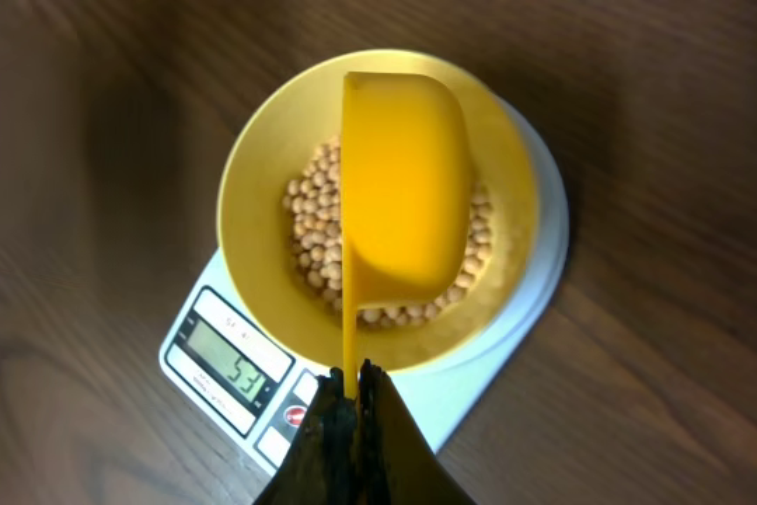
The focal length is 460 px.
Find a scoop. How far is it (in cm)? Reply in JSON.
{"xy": [404, 145], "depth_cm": 9.8}
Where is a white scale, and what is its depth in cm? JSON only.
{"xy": [248, 383], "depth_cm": 24.4}
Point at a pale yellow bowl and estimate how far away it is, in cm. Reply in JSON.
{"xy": [295, 121], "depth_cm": 19.0}
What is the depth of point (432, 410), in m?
0.210
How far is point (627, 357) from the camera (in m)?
0.209
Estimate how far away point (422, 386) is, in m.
0.211
